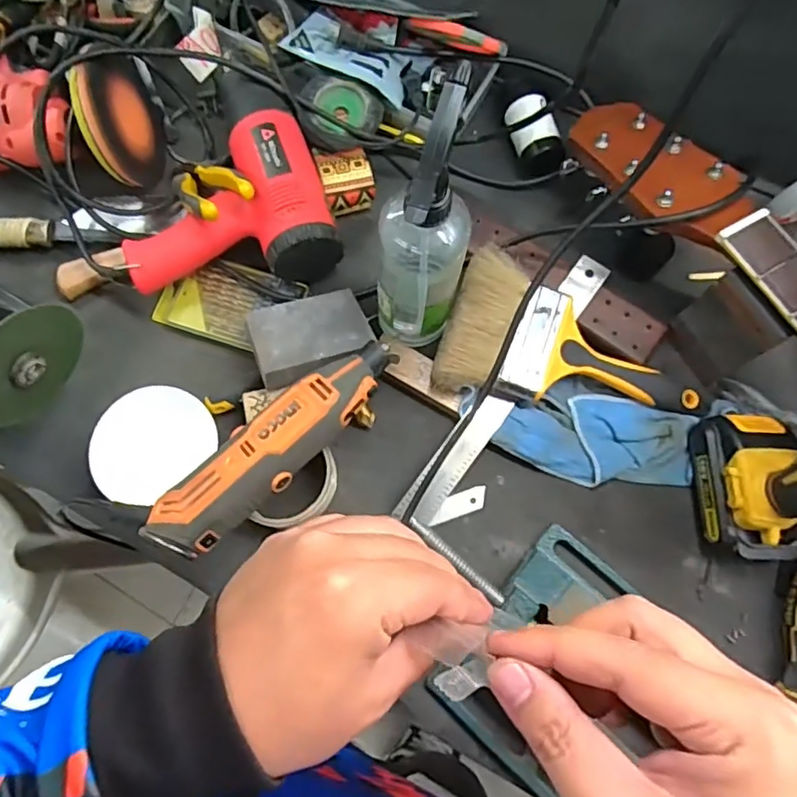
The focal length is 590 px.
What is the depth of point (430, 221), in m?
0.400
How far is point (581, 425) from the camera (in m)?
0.494
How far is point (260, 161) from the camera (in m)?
0.508
